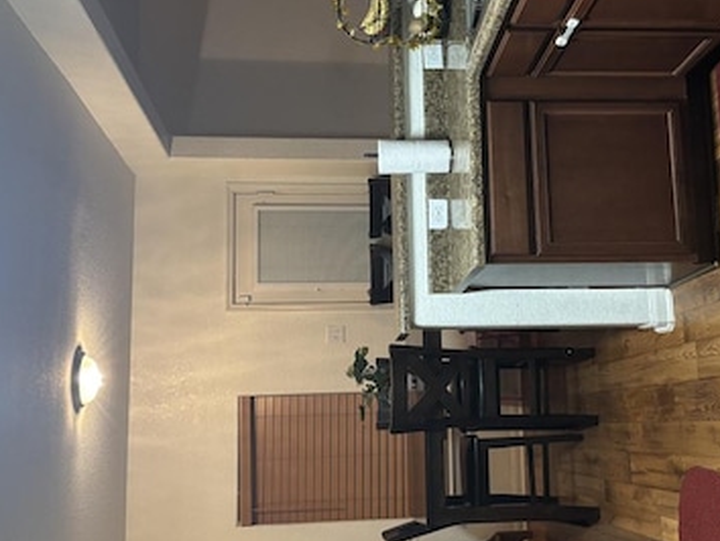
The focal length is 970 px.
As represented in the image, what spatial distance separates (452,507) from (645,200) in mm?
1615

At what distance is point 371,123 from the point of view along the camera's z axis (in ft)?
17.4

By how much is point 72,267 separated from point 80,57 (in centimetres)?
89

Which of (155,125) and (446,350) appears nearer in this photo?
(446,350)

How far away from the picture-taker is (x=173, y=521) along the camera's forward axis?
509 centimetres

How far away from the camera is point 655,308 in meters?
3.36

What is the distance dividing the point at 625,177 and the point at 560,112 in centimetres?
29

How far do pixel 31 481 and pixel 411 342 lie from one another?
1.95m

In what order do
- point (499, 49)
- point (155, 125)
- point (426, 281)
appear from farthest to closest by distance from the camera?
point (155, 125), point (426, 281), point (499, 49)

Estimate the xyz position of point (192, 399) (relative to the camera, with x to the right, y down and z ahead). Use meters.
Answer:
(-0.88, 0.68, 5.22)

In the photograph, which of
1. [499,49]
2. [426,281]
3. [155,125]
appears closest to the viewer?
[499,49]

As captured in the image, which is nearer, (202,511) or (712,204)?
(712,204)

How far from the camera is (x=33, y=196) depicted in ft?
11.7

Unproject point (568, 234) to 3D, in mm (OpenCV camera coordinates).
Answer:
(626, -107, 2863)

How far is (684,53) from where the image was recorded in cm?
267

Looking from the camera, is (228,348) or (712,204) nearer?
(712,204)

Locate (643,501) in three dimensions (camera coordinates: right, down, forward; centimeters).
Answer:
(105, 85, 350)

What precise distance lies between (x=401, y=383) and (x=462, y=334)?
1.36m

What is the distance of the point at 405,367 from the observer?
3.86 metres

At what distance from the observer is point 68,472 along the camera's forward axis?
3.99 meters

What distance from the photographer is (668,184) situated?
9.45 feet

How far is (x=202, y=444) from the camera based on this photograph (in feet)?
17.0

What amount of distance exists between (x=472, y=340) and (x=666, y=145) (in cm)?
227
